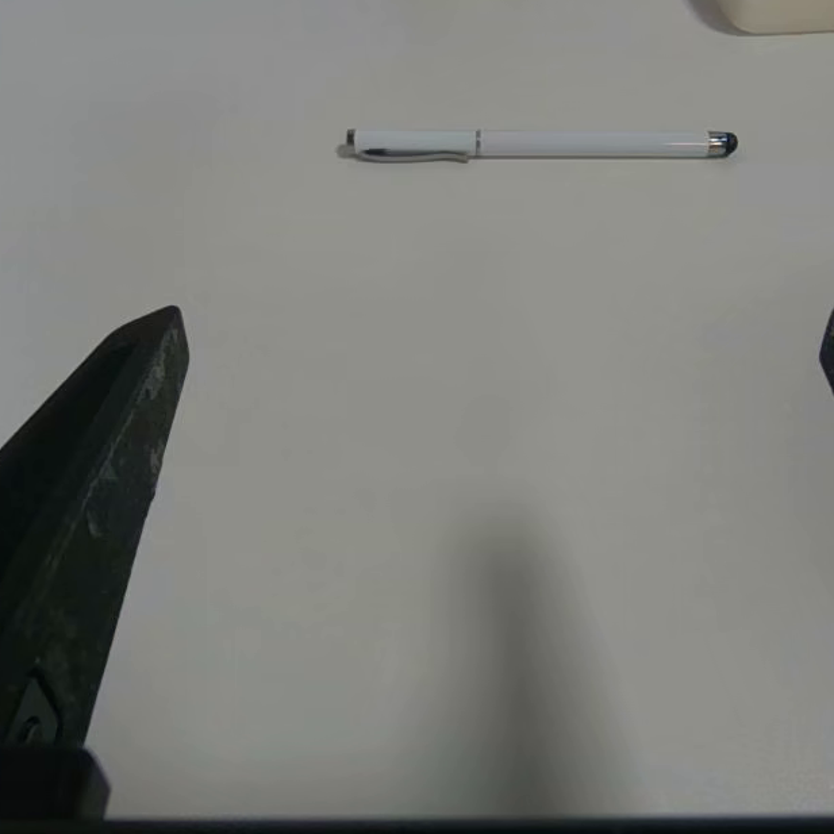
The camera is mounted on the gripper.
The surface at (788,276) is 0.0 cm above the table.
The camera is 17.6 cm above the table.
